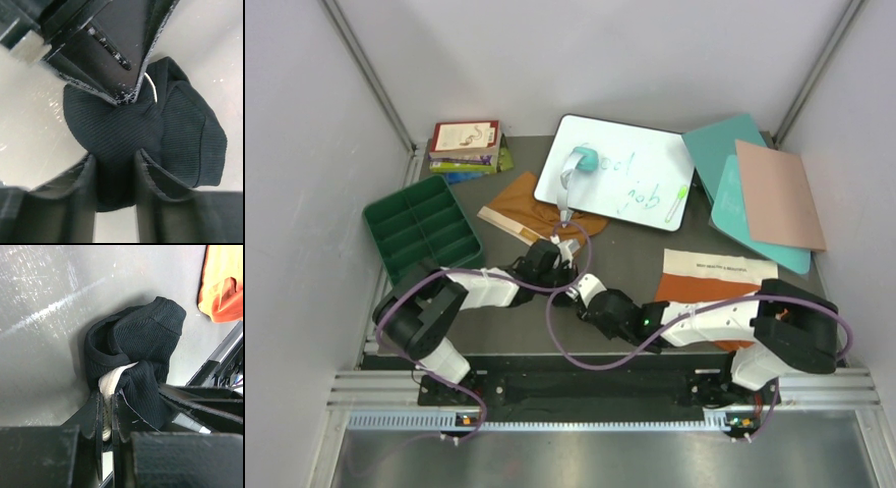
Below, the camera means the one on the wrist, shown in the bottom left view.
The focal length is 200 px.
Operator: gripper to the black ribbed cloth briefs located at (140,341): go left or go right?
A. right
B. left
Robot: A.
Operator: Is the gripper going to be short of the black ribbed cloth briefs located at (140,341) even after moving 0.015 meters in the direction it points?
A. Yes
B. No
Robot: A.
